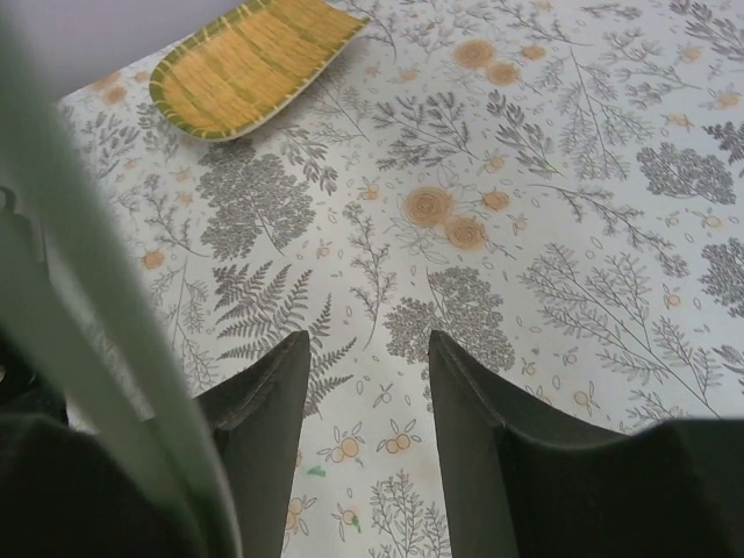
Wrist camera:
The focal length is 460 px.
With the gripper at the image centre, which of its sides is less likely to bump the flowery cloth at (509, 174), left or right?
Left
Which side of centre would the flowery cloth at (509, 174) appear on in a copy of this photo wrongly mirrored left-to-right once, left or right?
Left
